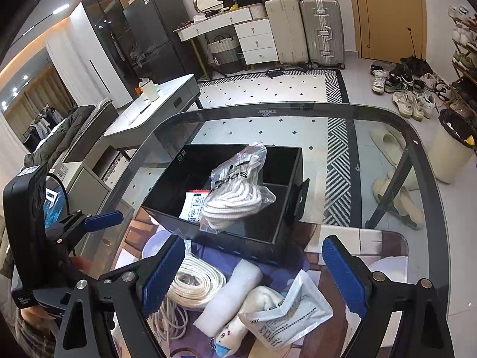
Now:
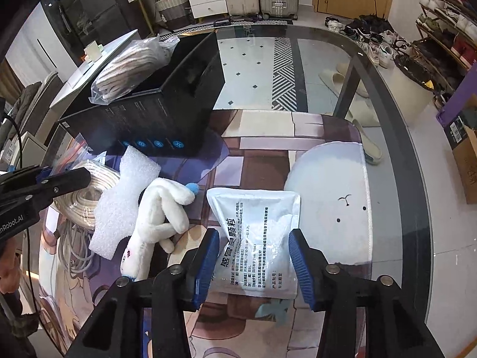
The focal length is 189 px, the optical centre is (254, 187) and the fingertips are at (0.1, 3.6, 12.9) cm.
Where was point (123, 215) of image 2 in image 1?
[231, 307]
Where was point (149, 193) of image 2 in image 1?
[257, 297]
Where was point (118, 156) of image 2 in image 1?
[205, 247]
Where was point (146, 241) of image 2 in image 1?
[246, 327]
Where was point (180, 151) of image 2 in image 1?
[272, 264]
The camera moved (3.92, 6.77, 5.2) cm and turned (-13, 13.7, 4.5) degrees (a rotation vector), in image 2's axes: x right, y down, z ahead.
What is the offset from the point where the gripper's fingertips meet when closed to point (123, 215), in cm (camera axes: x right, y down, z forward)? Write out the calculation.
Match in image 1: (231, 307)
Lens distortion: too large to triangulate
Estimated depth ≈ 12.0 cm
Right of the camera ≈ -10.2 cm
Down from the camera ≈ 2.2 cm
Offset = (right, down, depth) - fingertips = (-10.2, 2.2, 12.0) - (0.1, 3.6, 12.9) = (-10.3, -1.4, -0.9) cm
Between the fingers? no
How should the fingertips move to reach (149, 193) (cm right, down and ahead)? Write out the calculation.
Match in image 1: (257, 297)
Lens distortion: too large to triangulate
Estimated depth ≈ 11.8 cm
Right of the camera ≈ -7.4 cm
Down from the camera ≈ 0.4 cm
Offset = (right, down, depth) - fingertips = (-7.4, 0.4, 11.8) - (0.1, 3.6, 12.9) = (-7.5, -3.2, -1.1) cm
Between the fingers? no
